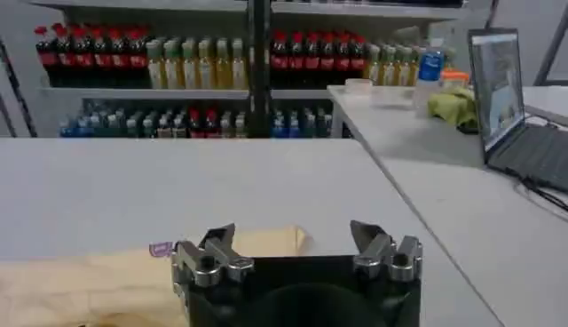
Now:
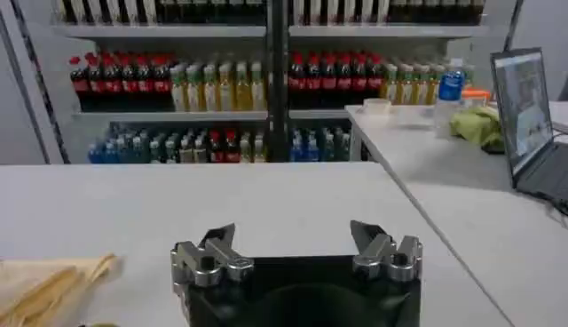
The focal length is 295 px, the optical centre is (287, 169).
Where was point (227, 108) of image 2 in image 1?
[207, 86]
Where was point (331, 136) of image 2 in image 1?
[313, 117]
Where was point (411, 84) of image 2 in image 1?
[393, 66]
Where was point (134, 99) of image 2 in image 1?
[108, 74]
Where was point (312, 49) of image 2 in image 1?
[295, 27]
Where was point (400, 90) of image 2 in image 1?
[382, 71]
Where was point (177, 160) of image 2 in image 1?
[156, 139]
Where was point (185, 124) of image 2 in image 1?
[162, 102]
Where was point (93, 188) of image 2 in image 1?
[63, 163]
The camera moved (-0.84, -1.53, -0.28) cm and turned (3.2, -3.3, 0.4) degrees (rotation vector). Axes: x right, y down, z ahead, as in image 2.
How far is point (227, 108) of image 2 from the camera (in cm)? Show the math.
Same point in image 1: (207, 86)
Lens distortion: small
Without the rotation = (207, 86) rotated by (-3.2, 3.3, -0.4) degrees = (225, 105)
Disparity in y = 105 - 108 = -3 px, too small to triangulate
Depth by eye ≈ 137.0 cm
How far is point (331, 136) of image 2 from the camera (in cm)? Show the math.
Same point in image 1: (313, 117)
Lens distortion: small
Without the rotation = (313, 117) rotated by (-3.2, 3.3, -0.4) degrees = (330, 133)
Disparity in y = 133 - 136 = -3 px, too small to triangulate
Depth by eye ≈ 143.5 cm
